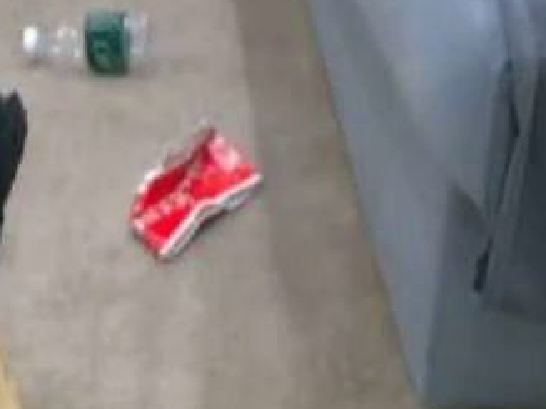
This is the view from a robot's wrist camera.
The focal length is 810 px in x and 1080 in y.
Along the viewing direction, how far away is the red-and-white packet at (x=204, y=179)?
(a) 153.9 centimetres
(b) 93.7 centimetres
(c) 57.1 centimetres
b
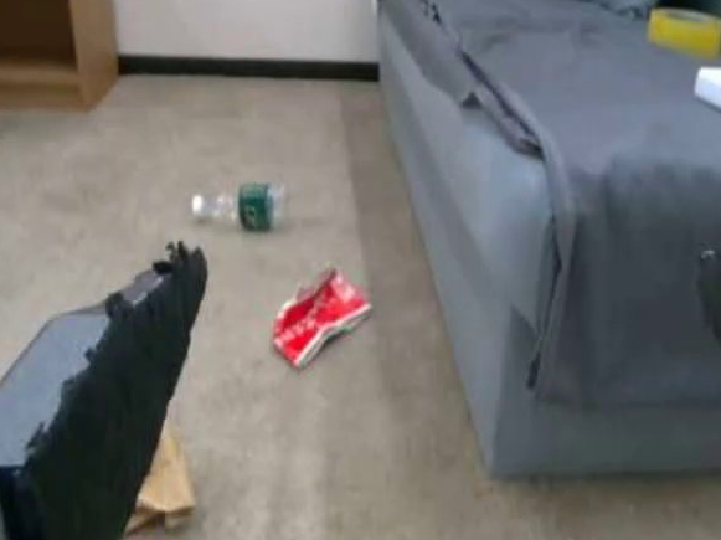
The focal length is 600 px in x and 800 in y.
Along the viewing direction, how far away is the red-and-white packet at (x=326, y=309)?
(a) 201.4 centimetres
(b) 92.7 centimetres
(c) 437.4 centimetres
b
